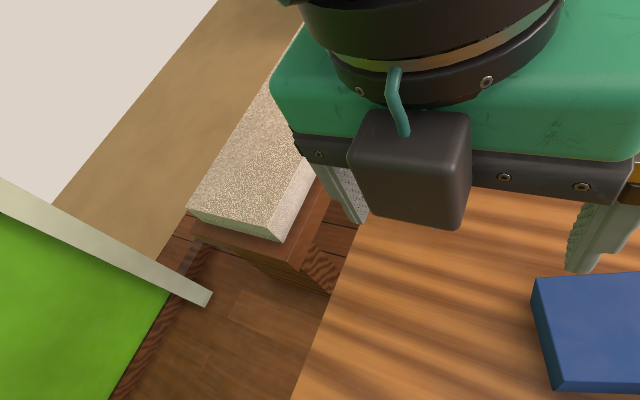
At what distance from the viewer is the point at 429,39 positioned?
7.2 cm

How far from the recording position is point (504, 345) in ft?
1.394

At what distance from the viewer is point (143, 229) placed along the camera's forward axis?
2154mm

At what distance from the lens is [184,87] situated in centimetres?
298.5

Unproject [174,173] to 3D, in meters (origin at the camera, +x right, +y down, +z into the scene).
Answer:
(-0.976, -0.178, 2.350)

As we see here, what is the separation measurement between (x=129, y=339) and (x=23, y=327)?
0.422 metres

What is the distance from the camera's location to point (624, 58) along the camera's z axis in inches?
3.07

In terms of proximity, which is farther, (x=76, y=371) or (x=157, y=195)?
(x=157, y=195)

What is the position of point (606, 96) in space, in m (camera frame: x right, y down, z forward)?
(0.064, -0.023, 0.078)

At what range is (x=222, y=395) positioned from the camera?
139.4cm

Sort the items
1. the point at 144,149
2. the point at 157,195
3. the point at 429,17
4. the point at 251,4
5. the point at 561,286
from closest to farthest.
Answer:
1. the point at 429,17
2. the point at 561,286
3. the point at 157,195
4. the point at 144,149
5. the point at 251,4

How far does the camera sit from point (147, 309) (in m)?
1.595

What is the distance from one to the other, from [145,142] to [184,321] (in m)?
1.646

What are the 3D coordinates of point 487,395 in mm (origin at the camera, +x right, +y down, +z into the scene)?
(194, 226, 405)

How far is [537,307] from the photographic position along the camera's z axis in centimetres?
39.0

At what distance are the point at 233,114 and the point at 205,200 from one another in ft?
4.834

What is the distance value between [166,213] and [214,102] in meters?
0.973

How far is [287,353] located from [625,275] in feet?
4.075

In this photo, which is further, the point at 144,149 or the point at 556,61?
the point at 144,149

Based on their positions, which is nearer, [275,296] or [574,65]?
[574,65]

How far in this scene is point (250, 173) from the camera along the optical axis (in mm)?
1122

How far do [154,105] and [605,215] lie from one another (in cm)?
337.4

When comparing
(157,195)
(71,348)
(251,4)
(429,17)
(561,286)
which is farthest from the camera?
(251,4)
